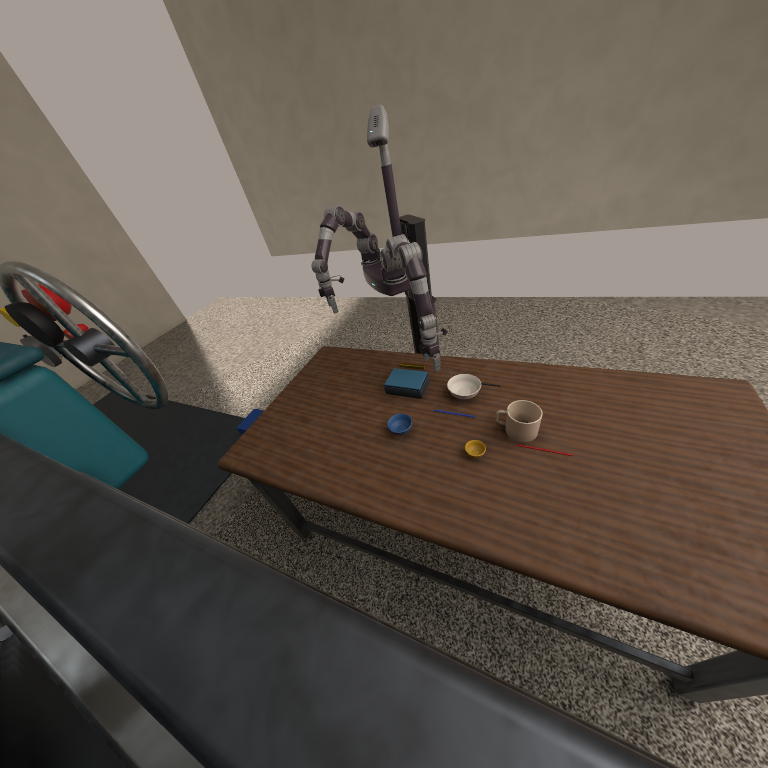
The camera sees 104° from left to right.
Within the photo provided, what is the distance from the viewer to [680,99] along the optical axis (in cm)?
335.9

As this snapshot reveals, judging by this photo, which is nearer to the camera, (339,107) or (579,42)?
(579,42)

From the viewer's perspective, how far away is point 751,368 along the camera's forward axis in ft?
6.78

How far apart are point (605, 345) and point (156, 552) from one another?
10.181 ft

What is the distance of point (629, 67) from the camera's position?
131.86 inches

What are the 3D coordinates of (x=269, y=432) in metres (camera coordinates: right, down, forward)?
(-0.521, 0.221, 1.352)

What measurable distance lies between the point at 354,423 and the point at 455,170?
4946 mm

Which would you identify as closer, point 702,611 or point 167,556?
point 167,556

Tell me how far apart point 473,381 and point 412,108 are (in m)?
4.99

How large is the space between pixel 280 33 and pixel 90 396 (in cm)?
568.0

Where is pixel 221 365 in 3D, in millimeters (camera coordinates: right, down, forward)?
(-1943, -221, 3554)

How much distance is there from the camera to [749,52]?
118.51 inches

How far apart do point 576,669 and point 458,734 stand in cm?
145.9

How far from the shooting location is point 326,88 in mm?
4539

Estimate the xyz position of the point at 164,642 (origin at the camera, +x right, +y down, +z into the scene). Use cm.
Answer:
(-22.3, 26.3, 30.2)

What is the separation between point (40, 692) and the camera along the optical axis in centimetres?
51.7

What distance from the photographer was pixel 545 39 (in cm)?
344.6

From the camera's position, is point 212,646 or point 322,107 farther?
point 322,107

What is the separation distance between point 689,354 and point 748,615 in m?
2.37

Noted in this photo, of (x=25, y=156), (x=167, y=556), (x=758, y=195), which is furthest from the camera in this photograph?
(x=758, y=195)

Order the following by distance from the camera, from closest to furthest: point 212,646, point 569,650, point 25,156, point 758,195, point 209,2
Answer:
point 212,646, point 569,650, point 25,156, point 758,195, point 209,2

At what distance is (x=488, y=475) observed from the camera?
99.1cm

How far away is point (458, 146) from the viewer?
14.396ft
